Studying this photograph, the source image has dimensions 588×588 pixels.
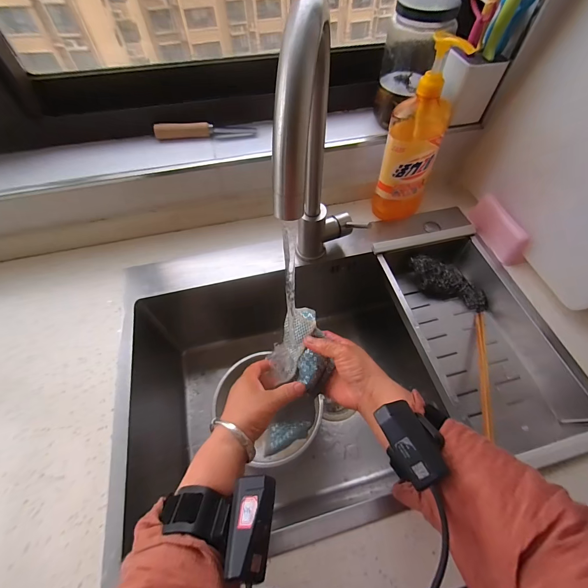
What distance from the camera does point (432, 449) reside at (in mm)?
264

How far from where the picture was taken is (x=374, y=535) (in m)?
0.340

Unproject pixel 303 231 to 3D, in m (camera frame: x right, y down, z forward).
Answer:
(0.016, -0.103, 0.495)

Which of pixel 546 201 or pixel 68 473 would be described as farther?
pixel 546 201

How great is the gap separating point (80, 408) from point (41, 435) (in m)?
0.048

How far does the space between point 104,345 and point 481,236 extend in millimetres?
670

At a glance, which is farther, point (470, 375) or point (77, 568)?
point (470, 375)

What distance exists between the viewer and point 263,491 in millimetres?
267

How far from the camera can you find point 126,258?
1.804ft

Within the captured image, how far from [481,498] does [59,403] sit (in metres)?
0.492

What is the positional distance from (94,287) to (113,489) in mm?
308

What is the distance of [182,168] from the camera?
550 millimetres

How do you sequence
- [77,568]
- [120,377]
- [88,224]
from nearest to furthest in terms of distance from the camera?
1. [77,568]
2. [120,377]
3. [88,224]

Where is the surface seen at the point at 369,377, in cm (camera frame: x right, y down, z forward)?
(8.8, 9.6, 35.0)

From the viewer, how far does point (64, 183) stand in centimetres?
50.0

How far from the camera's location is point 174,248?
1.862 feet

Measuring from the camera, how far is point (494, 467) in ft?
0.830

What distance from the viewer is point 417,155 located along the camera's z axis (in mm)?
482

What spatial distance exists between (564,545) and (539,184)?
1.672ft

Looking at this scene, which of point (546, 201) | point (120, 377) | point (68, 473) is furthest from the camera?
point (546, 201)

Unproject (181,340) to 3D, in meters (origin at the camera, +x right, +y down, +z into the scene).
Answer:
(-0.229, 0.093, 0.633)

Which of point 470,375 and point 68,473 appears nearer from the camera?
point 68,473

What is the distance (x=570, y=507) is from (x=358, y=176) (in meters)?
0.550
